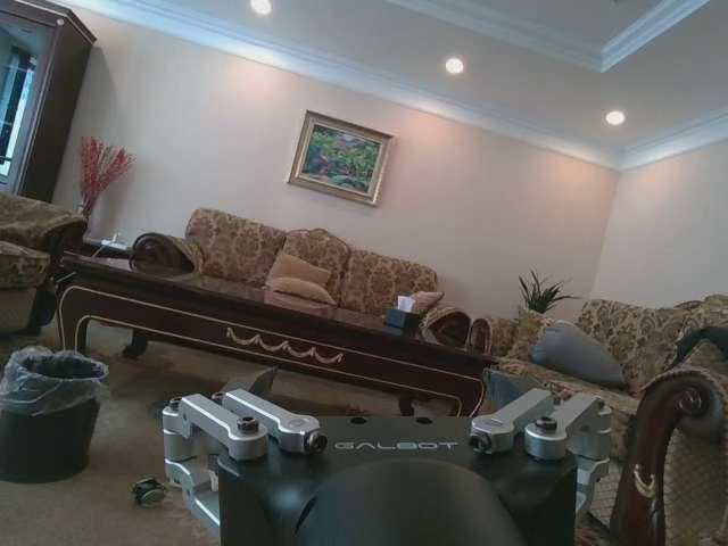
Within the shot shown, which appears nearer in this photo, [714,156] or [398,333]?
[398,333]

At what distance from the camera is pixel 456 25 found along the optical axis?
294.6 centimetres

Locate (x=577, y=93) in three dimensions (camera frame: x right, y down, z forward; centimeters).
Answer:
(168.8, -140.7, 340.5)

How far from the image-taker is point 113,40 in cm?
355.9

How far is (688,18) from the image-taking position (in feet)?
7.905

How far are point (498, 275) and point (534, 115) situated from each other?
145.6 cm

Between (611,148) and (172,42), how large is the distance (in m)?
3.994

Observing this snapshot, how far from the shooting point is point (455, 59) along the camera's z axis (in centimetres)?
335.7

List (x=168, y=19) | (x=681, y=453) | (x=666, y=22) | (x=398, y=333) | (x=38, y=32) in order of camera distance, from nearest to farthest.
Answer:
(x=681, y=453) < (x=398, y=333) < (x=666, y=22) < (x=38, y=32) < (x=168, y=19)

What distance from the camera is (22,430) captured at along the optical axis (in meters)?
1.034

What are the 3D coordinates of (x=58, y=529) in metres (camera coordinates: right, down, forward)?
(-0.634, 0.537, 0.934)

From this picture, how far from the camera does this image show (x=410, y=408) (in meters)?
2.435

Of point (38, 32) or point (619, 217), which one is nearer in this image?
point (38, 32)

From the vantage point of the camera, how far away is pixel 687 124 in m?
3.433

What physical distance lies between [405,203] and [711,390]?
9.401 ft

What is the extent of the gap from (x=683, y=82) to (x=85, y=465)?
3.859m

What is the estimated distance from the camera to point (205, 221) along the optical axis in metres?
3.388
